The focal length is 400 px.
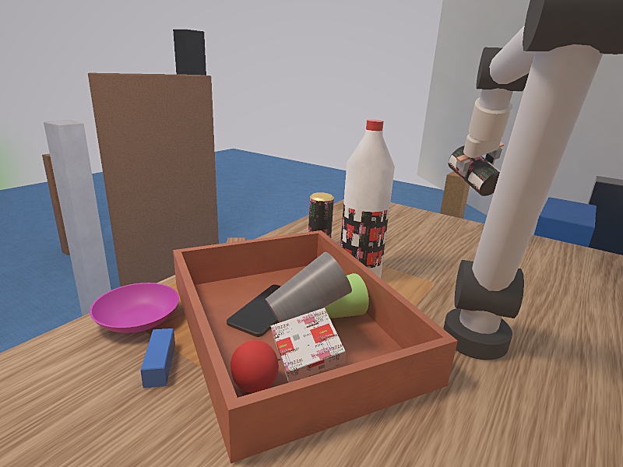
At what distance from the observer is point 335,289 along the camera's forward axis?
0.56 m

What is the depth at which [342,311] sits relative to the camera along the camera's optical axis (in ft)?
2.13

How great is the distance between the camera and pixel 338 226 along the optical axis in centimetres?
109.2

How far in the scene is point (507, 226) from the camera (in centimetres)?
50.5

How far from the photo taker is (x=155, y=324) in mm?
615

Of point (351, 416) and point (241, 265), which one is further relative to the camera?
point (241, 265)

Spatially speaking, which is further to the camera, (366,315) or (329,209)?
(329,209)

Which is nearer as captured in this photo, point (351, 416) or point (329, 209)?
point (351, 416)

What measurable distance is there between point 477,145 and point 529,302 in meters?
0.34

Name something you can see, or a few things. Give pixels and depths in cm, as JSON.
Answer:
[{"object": "bowl", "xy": [134, 307], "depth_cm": 68.4}, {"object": "can", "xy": [476, 173], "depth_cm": 90.9}, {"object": "box", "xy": [307, 345], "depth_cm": 51.3}, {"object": "block", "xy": [158, 358], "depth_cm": 53.0}]

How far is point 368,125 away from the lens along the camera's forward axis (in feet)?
2.33

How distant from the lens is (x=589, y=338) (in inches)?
26.27

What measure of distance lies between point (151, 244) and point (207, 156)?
62.7 cm

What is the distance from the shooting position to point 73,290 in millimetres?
2485

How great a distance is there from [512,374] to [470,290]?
0.438ft

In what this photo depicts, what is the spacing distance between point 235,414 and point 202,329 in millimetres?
142

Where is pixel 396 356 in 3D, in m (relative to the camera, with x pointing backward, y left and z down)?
(-0.489, -0.103, 0.148)

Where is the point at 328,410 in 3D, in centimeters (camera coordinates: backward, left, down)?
(-46.5, -1.9, 20.4)
